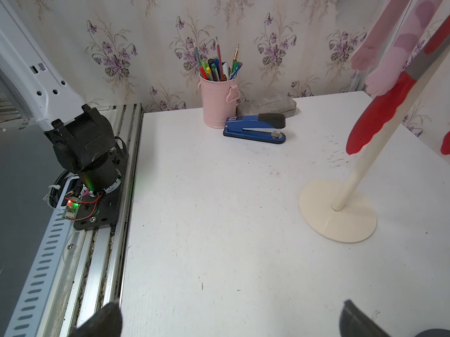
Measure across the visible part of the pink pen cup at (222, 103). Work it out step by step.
Physical size: about 8.4 cm
Endpoints: (202, 102), (236, 104)
Apparent size = sqrt((236 - 202)^2 + (104 - 102)^2) = 34 px
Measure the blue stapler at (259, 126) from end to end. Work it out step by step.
Physical size: about 14.0 cm
Endpoints: (225, 125), (280, 128)
Apparent size = sqrt((280 - 225)^2 + (128 - 125)^2) = 55 px
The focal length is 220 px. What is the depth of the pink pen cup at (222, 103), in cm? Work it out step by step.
Depth = focal length * physical size / apparent size = 220 * 8.4 / 34 = 54.4 cm
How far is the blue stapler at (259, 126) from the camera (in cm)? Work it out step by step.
Depth = focal length * physical size / apparent size = 220 * 14.0 / 55 = 56.0 cm
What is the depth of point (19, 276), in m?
0.33
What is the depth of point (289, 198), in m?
0.43
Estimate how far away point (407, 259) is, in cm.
35.4
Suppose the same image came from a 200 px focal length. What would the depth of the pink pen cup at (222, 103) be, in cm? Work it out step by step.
Depth = focal length * physical size / apparent size = 200 * 8.4 / 34 = 49.4 cm
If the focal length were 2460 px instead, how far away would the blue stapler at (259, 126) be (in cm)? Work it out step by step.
Depth = focal length * physical size / apparent size = 2460 * 14.0 / 55 = 626.2 cm
